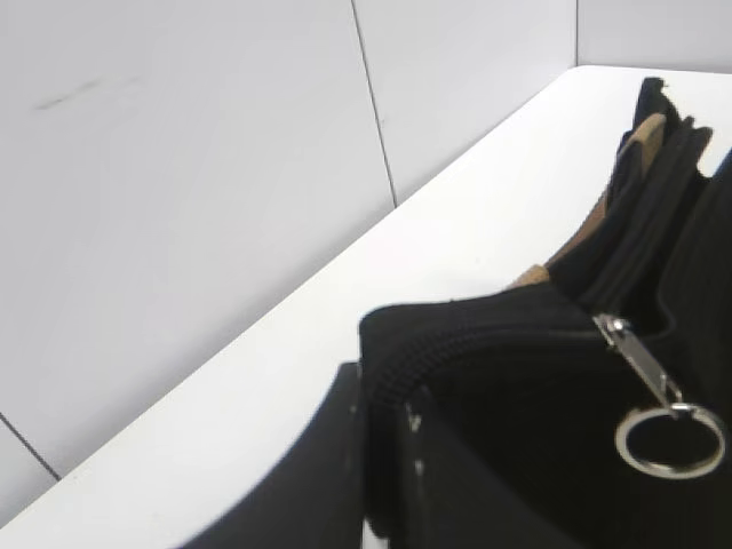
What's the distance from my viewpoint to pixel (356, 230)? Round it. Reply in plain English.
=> Relative to the camera, pixel (356, 230) sits at a depth of 56 cm.
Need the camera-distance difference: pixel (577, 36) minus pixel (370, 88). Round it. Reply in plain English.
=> The depth gap between pixel (370, 88) and the farther pixel (577, 36) is 23 cm.
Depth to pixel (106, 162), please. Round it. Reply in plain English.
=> The z-distance from the camera to pixel (106, 162) is 37 cm.
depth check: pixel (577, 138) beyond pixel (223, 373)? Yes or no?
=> Yes.
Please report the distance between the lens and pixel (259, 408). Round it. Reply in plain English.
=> Pixel (259, 408) is at a depth of 39 cm.
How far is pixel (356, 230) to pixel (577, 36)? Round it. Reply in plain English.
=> The segment joining pixel (356, 230) and pixel (577, 36) has a length of 44 cm.
